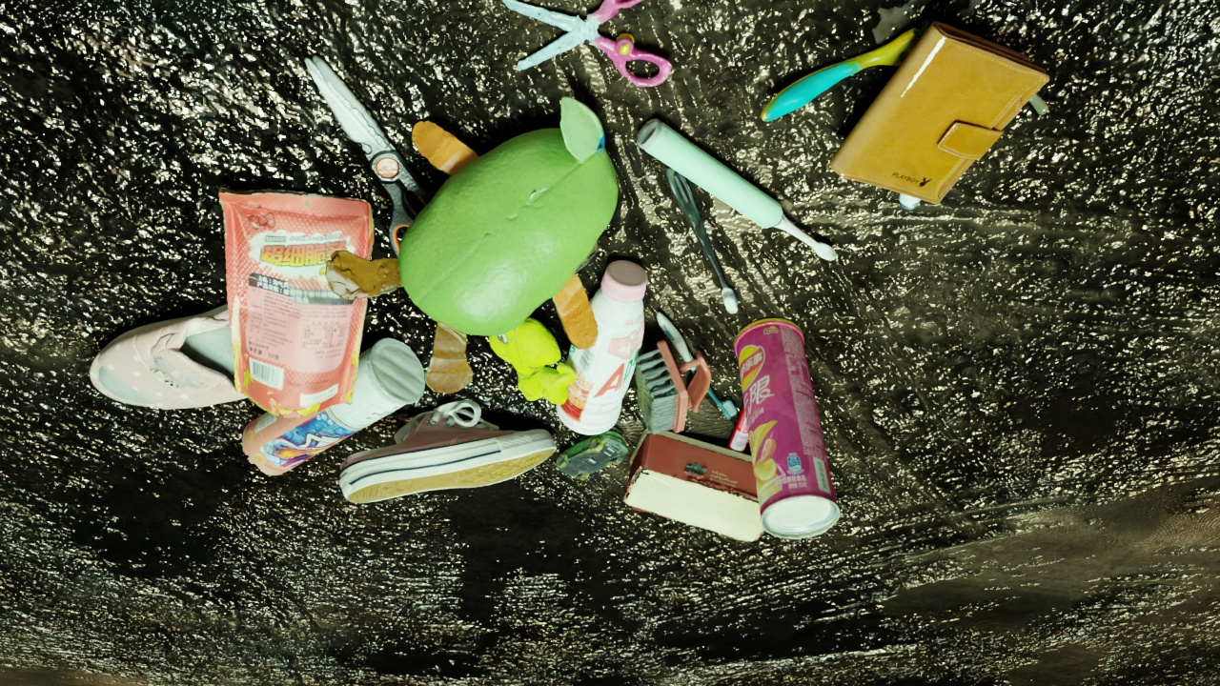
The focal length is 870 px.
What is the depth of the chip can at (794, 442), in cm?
82.8
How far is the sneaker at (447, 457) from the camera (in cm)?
95.5
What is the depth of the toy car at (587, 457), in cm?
101.1
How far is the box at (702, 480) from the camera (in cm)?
101.1
